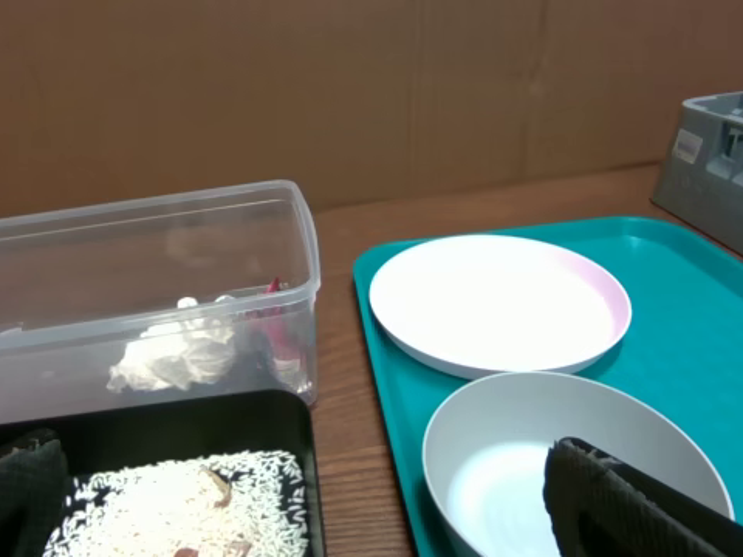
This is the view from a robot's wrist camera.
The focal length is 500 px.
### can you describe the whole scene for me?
a teal tray on a brown wooden surface holds a white plate and a white bowl. to the left there's a clear plastic container with something white and crumpled and something pinkish-red in it, and in front of that a black tray of white rice-like grains with a few brownish bits. a grey crate sits at the right edge, with a plain brown panel behind everything.

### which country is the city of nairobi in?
kenya

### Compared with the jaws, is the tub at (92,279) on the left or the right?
left

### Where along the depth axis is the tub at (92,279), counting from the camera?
roughly 17.4 inches

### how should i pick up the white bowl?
grip it by the rim

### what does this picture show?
a tabletop with dishes on a teal tray, a clear plastic container and a black tray of white grains, with dark gripper parts at the bottom edges.

